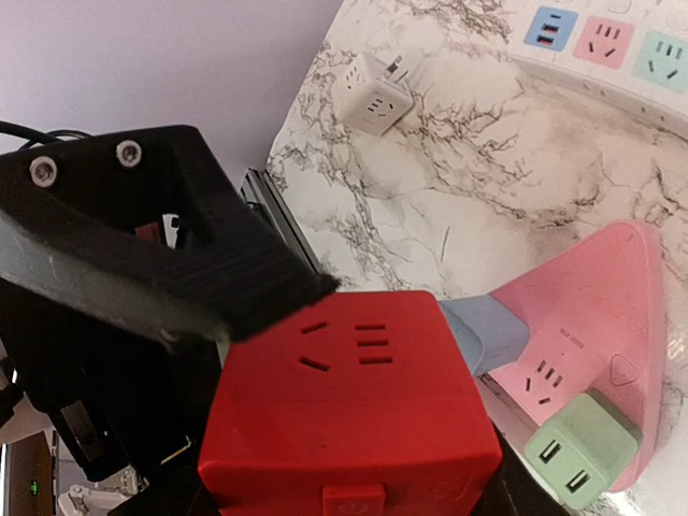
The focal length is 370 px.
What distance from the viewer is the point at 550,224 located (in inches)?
8.24

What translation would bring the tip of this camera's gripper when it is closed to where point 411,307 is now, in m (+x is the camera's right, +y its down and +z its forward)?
(0.020, -0.037, 0.009)

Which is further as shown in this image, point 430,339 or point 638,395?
point 638,395

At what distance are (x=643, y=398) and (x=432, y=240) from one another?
7.95 inches

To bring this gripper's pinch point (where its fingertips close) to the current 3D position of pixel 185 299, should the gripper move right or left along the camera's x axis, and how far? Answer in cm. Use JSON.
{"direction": "left", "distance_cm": 1.7}

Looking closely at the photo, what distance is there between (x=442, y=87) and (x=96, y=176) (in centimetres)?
30.9

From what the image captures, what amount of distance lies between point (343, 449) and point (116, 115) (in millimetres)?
678

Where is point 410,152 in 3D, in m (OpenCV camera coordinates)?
(0.069, -0.095, 0.330)

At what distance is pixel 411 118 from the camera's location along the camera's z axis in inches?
13.23

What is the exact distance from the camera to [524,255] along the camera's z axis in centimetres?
22.4

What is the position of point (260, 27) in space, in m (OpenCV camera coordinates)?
(-0.127, -0.387, 0.543)

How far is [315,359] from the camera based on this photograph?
0.273 ft

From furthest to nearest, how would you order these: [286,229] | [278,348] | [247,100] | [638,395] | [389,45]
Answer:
[247,100] → [286,229] → [389,45] → [638,395] → [278,348]

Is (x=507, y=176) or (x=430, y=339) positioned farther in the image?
(x=507, y=176)

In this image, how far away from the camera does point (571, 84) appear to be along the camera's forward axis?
0.615 feet

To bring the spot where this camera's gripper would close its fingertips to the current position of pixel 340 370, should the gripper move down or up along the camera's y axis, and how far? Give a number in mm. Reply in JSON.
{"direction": "up", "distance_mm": 26}

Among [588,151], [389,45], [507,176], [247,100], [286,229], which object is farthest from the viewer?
[247,100]

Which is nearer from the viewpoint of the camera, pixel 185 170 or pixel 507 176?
pixel 185 170

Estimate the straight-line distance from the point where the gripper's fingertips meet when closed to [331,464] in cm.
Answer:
3.9

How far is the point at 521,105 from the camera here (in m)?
0.234

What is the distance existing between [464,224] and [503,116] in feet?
0.291

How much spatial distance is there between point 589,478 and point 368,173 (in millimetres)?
333

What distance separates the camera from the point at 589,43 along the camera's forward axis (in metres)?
0.161

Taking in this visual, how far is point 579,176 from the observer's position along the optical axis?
195 mm

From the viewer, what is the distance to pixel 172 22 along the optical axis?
48.3cm

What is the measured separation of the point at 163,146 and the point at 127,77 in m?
0.592

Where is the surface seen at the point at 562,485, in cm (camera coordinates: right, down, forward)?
(9.1, 9.2, 10.9)
